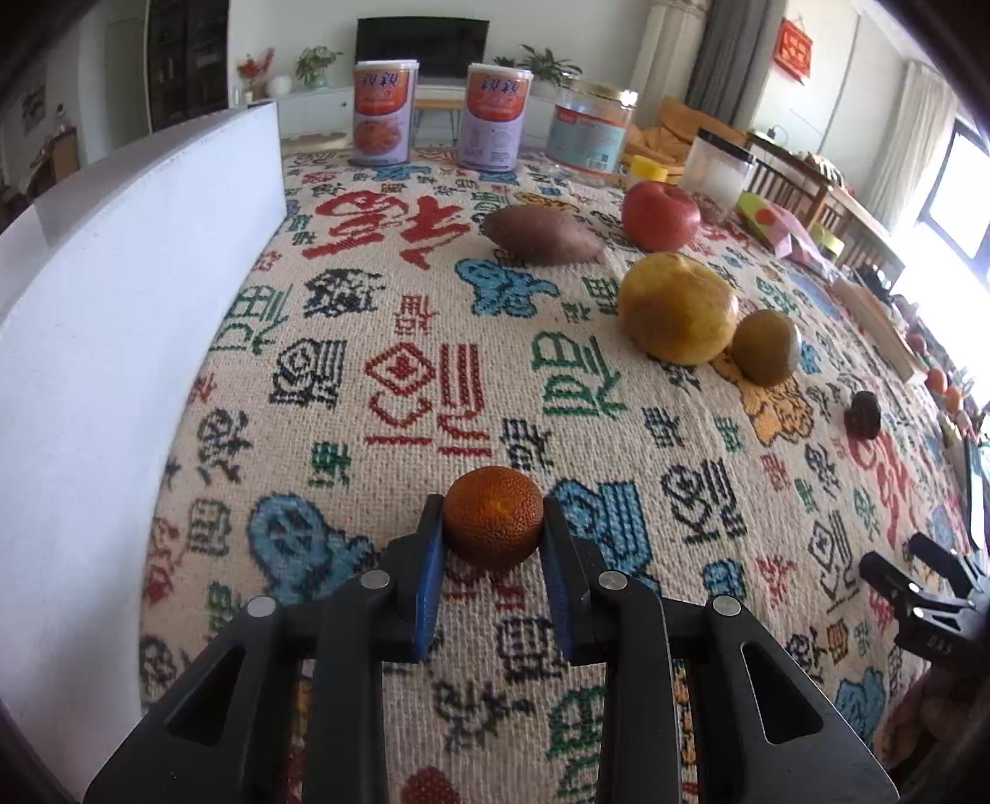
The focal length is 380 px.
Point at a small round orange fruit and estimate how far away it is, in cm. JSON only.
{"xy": [493, 506], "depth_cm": 9.8}
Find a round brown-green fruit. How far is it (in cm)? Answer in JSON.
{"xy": [768, 339], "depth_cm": 17.7}
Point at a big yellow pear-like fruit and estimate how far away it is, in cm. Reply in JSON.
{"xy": [679, 311], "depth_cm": 16.0}
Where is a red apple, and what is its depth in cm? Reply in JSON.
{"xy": [661, 216], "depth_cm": 24.3}
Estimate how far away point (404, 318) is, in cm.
18.3
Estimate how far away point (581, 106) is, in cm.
29.4
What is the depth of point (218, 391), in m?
0.14
